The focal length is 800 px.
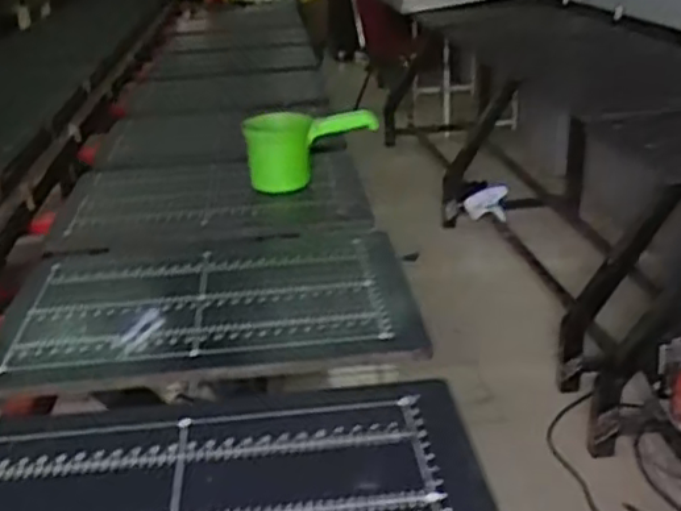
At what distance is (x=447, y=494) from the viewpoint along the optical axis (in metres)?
0.788

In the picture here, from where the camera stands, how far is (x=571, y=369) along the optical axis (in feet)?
8.488

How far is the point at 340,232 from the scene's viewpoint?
4.940 feet

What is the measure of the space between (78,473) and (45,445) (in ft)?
0.246

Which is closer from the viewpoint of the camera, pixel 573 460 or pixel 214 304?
pixel 214 304

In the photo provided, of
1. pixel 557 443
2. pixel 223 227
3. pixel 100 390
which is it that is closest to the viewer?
pixel 100 390

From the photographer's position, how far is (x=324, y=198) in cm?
165.3

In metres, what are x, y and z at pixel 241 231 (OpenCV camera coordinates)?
(-0.189, -0.047, 1.522)

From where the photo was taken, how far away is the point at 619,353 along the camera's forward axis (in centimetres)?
212.9

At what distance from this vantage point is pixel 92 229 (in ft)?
5.160

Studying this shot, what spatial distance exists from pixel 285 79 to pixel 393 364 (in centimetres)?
197.7

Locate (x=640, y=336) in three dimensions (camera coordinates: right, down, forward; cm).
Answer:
(78.6, 21.2, 211.9)

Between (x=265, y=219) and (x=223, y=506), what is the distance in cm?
84.8

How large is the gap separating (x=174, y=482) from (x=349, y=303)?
17.12 inches

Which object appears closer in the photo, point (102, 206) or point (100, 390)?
point (100, 390)

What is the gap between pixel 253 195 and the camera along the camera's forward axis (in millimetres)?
1711

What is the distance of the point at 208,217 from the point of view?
61.83 inches

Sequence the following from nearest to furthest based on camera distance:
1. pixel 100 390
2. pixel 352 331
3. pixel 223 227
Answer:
pixel 100 390 < pixel 352 331 < pixel 223 227

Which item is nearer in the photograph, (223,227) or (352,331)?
(352,331)

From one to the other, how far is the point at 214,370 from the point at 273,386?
0.347ft

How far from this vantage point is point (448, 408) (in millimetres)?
941

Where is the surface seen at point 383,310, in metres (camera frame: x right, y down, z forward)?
(0.063, 0.080, 1.166)

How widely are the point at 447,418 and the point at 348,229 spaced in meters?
0.626
